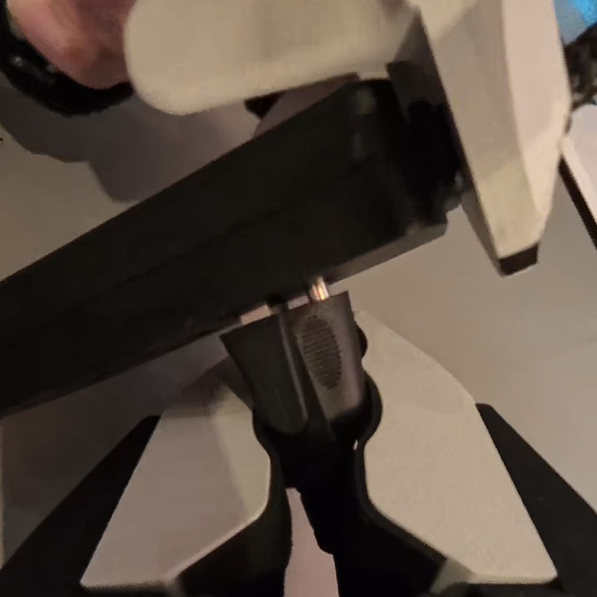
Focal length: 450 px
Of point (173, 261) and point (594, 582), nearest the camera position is point (594, 582).
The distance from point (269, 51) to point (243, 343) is 1.8 inches.
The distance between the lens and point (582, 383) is 9.5 inches.
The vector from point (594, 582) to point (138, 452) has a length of 3.1 inches.
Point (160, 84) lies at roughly 3.1 inches from the camera.
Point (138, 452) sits 3.3 inches from the camera.
